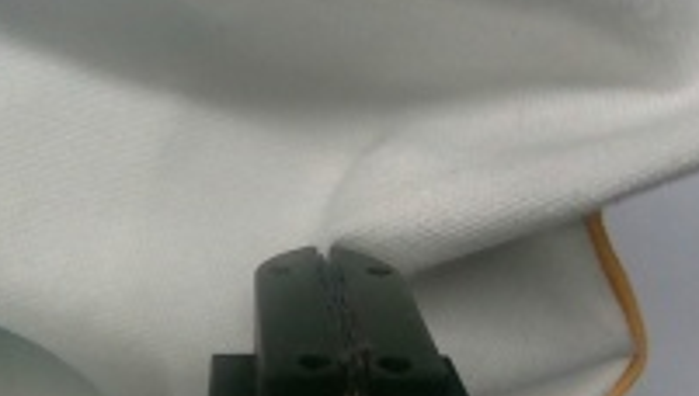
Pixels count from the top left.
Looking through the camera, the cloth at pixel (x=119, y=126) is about 16 cm away.
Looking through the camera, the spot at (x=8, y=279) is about 16 cm away.
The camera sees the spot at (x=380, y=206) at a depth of 14 cm.
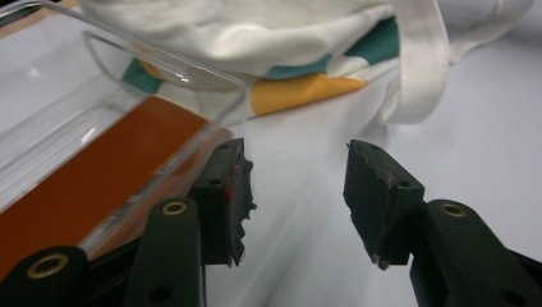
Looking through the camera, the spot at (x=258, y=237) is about 15 cm away.
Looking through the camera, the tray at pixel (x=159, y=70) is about 18 cm away.
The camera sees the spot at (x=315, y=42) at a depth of 15 cm.
